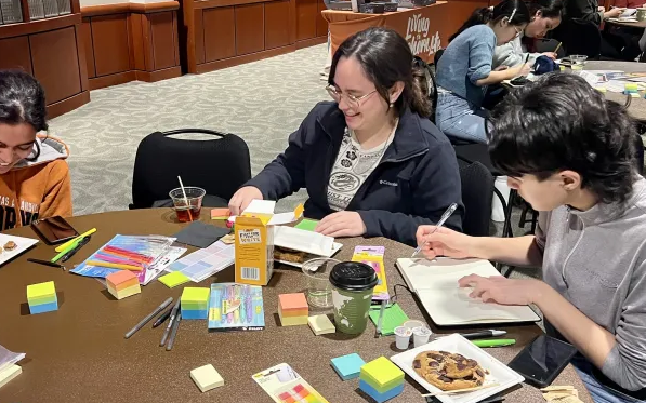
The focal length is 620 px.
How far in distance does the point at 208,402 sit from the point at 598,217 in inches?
36.5

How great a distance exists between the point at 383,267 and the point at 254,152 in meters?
3.37

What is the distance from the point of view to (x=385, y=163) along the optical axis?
2.05m

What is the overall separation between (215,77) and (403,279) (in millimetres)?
6513

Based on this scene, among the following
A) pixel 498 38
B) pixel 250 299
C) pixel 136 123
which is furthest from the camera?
pixel 136 123

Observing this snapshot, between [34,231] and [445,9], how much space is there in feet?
24.9

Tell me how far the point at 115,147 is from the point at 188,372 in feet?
13.8

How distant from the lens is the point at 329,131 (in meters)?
2.19

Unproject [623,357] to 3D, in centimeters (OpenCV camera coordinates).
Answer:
(63, 32, 132)

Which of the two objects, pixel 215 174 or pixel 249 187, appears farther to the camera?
pixel 215 174

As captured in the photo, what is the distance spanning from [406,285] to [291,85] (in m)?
5.98

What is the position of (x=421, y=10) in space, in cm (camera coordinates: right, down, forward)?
(117, -228, 740)

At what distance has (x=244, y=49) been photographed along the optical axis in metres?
8.54

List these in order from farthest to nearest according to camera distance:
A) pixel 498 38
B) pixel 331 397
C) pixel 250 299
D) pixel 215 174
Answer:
pixel 498 38, pixel 215 174, pixel 250 299, pixel 331 397

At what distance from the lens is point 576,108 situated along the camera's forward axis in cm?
129

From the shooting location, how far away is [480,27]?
3740mm

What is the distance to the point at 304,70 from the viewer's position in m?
8.15

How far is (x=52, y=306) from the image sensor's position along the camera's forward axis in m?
1.43

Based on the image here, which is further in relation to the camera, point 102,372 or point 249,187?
point 249,187

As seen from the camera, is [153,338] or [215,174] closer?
[153,338]

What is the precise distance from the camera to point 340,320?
4.47 feet

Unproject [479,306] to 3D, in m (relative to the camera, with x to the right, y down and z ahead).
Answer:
(0.36, 0.24, 1.46)

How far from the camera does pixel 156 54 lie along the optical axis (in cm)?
725
